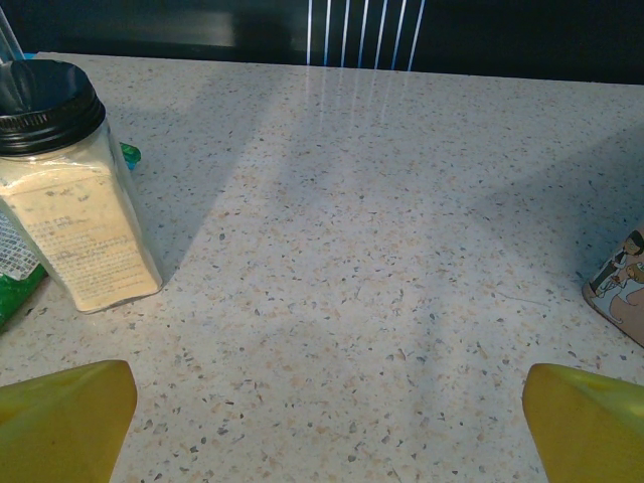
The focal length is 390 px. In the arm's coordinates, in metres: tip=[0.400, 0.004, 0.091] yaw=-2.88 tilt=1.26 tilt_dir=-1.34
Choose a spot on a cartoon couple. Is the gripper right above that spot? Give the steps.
Cartoon couple: pixel (616, 291)
Spot straight below the gripper: (310, 477)
Gap right in the picture ≈ 0.152 m
Gap up in the picture ≈ 0.082 m
Picture right, in the arm's axes = (cos(yaw), sin(yaw)) = (cos(-2.88), sin(-2.88)) = (-0.966, -0.259)
Picture up, in the arm's axes = (-sin(yaw), cos(yaw)) = (0.259, -0.966)
Move = gap right · picture right + gap up · picture up = 0.152 · (-0.966, -0.259) + 0.082 · (0.259, -0.966) = (-0.126, -0.119) m
Goal = tip + move = (0.400, 0.004) + (-0.126, -0.119) = (0.274, -0.115) m
Length of the move = √((-0.126)² + (-0.119)²) = 0.173 m
Lined up (within 0.02 m)? 0.173 ≥ 0.02, so no
